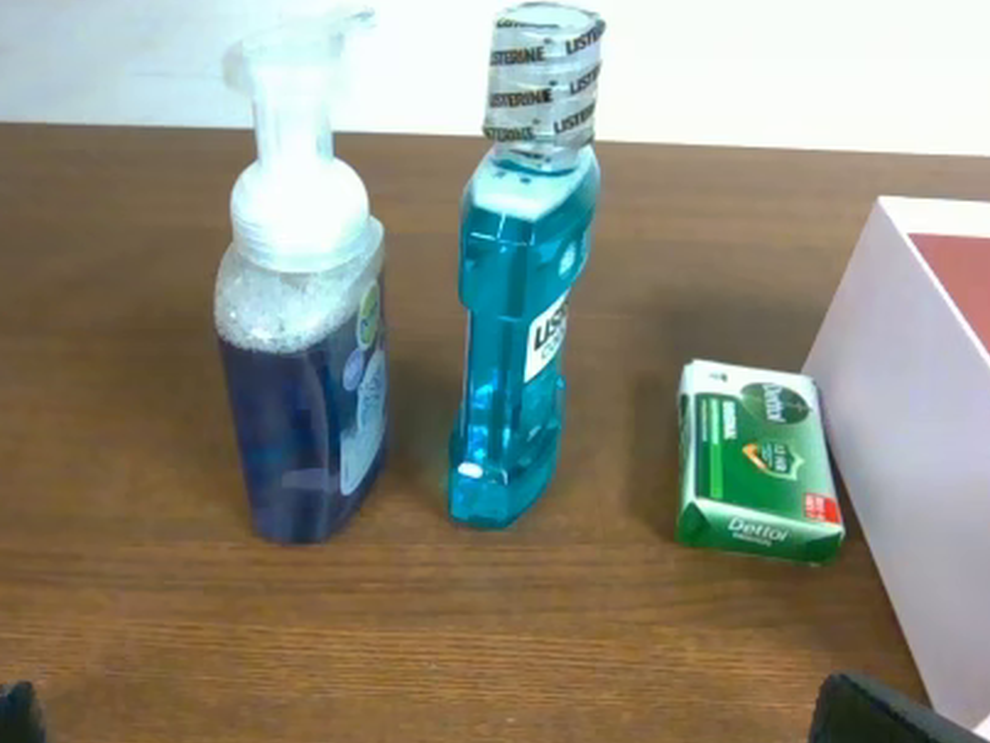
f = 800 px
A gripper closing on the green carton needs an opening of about two inches.
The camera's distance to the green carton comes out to eleven inches.
